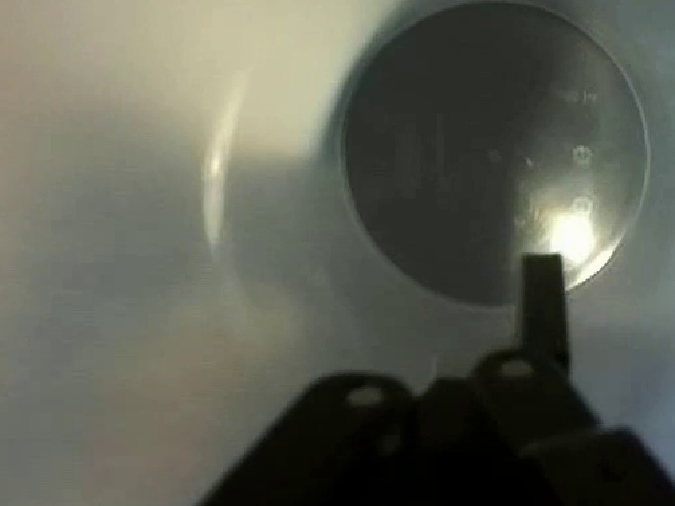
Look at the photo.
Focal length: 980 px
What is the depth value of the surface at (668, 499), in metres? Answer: 0.090 m
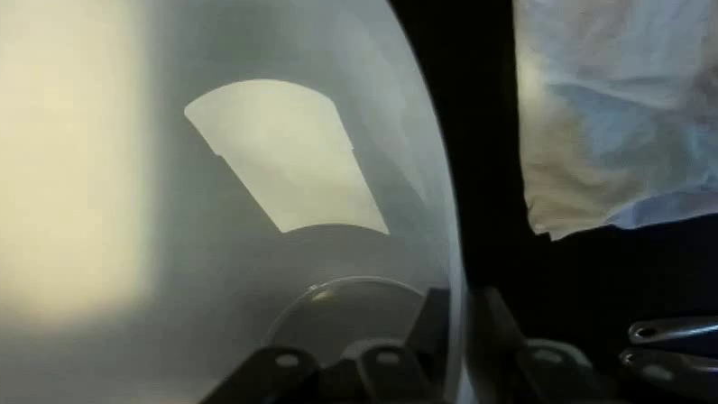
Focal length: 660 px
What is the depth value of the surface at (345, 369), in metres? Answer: 0.120 m
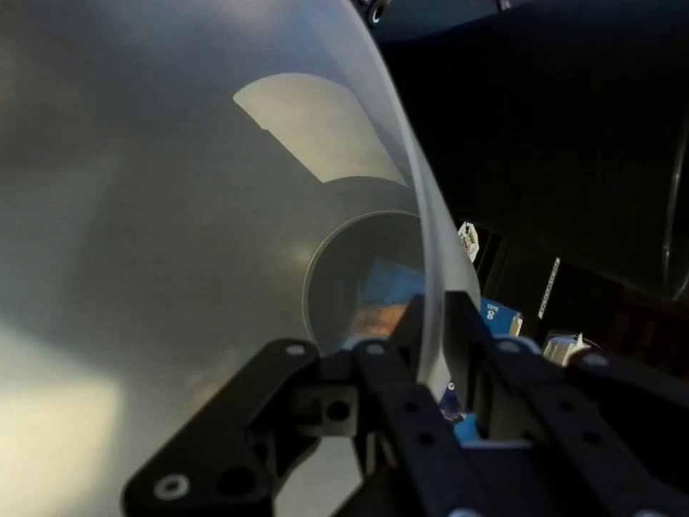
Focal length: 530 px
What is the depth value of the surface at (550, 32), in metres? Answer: 0.407 m
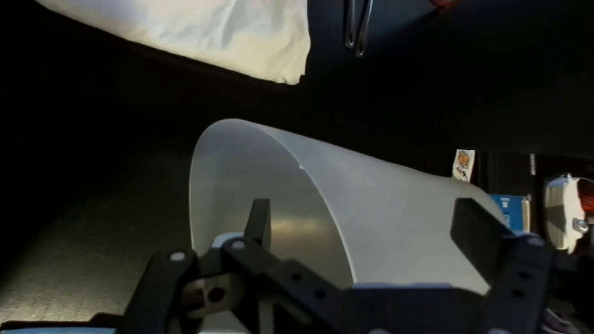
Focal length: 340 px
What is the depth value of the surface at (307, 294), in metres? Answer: 0.085 m
